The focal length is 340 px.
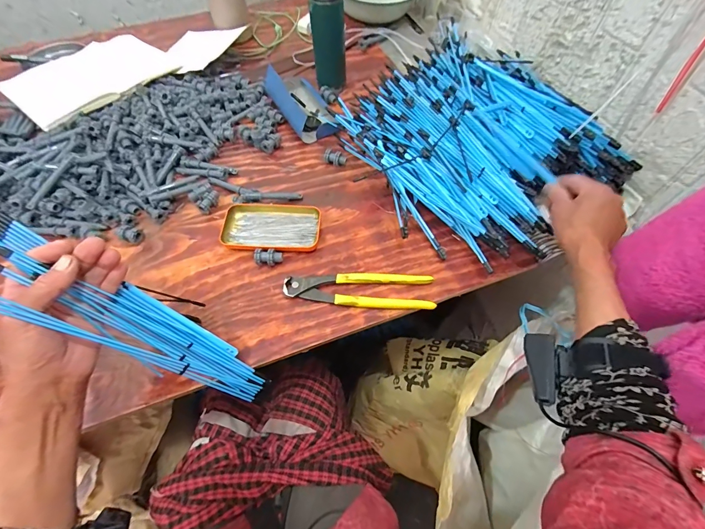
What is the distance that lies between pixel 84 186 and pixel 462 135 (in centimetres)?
60.4

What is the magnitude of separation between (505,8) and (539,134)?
1.160 ft

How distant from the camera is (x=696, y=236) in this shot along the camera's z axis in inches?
12.12

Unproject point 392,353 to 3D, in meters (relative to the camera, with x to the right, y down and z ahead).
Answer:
(0.112, 0.248, 0.938)

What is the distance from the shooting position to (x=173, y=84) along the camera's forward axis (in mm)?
697

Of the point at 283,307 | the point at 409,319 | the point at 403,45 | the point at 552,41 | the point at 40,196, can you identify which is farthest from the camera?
the point at 409,319

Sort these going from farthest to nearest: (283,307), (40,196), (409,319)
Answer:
(409,319)
(40,196)
(283,307)

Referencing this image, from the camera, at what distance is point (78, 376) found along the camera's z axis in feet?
1.003

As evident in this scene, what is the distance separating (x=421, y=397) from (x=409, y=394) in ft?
0.122

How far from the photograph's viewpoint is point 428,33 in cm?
85.5

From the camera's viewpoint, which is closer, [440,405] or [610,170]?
[610,170]

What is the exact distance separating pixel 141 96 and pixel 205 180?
10.55 inches

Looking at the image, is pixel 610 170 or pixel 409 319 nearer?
pixel 610 170

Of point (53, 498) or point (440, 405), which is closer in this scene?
point (53, 498)

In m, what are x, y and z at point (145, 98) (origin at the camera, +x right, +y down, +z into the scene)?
(-0.404, -0.323, 0.658)

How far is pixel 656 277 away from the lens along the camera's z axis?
0.342 metres

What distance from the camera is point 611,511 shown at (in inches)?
8.75

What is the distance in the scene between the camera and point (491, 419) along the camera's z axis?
67.3 centimetres

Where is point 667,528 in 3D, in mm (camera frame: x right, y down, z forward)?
(192, 161, 205)

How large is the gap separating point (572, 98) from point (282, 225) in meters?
0.566

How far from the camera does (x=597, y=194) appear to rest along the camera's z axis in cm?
41.6

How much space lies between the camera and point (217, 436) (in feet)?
1.919

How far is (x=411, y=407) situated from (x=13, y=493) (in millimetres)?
612
